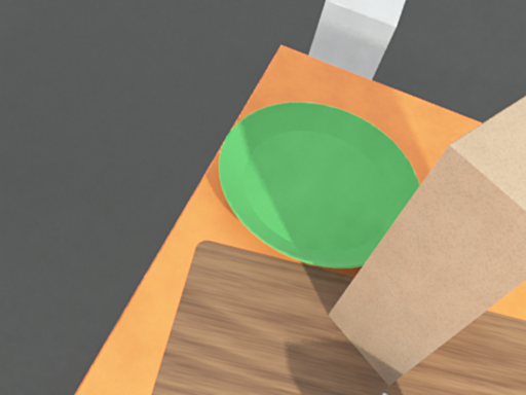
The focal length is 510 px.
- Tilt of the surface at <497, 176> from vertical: 89 degrees
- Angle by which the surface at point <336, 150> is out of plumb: 90 degrees
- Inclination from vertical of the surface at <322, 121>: 57 degrees
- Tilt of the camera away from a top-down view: 38 degrees
